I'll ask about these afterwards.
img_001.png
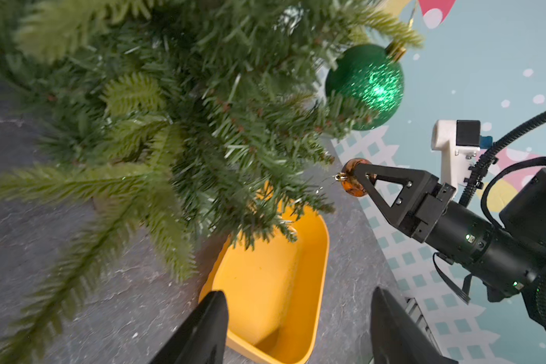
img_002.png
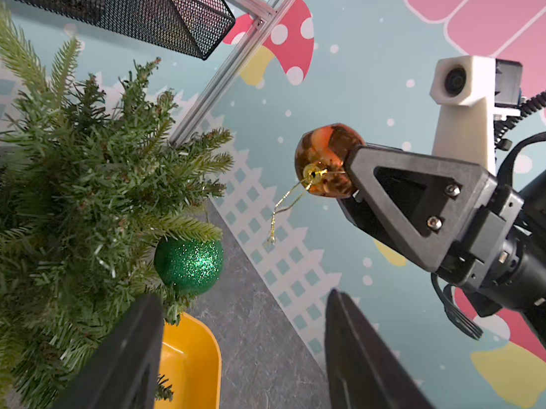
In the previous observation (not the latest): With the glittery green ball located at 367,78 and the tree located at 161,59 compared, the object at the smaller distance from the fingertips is the glittery green ball.
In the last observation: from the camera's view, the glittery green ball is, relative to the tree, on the right.
